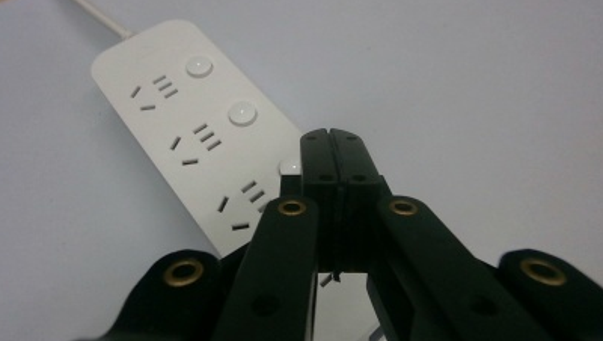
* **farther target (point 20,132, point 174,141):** point 20,132
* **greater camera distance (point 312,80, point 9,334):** point 312,80
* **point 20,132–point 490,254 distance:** 286 mm
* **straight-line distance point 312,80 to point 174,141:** 106 mm
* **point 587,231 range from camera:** 181 mm
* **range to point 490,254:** 174 mm
